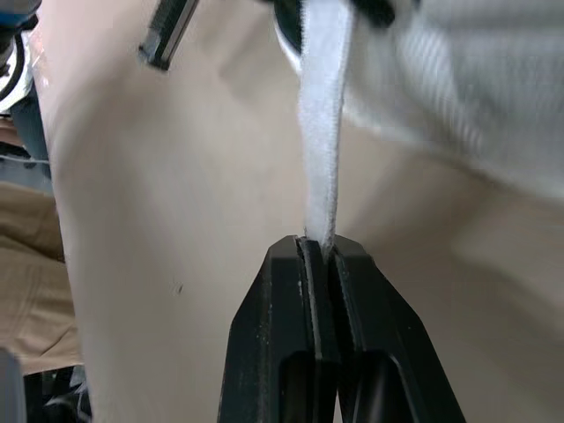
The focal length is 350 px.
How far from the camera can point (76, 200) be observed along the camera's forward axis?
21.2 cm

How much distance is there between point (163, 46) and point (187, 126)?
3.6 cm

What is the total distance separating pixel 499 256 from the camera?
80mm

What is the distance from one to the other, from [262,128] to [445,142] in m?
0.070

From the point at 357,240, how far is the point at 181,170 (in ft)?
0.316

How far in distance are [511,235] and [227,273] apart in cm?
8.9

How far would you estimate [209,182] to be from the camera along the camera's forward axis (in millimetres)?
147

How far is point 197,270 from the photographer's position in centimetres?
13.5

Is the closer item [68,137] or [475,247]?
[475,247]

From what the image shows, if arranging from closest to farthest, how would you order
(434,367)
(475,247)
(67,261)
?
(434,367)
(475,247)
(67,261)

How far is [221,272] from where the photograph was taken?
0.419 feet

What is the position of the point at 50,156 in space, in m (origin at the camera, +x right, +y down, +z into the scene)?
(-0.178, -0.043, 0.258)

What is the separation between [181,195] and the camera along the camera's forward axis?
0.155 meters

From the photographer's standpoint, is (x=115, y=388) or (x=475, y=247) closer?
(x=475, y=247)

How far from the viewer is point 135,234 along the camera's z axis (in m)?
0.166

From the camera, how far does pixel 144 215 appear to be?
16.6cm

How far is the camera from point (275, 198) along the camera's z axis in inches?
4.86

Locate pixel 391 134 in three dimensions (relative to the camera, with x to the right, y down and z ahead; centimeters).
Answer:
(3.3, -2.4, 10.6)

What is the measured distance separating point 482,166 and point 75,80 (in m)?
0.302

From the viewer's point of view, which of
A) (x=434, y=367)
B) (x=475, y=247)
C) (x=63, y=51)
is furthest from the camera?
(x=63, y=51)

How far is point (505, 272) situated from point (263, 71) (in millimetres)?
118

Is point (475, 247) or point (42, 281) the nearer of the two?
point (475, 247)

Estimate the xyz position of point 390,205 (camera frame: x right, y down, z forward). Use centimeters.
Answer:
(3.0, -0.2, 9.7)
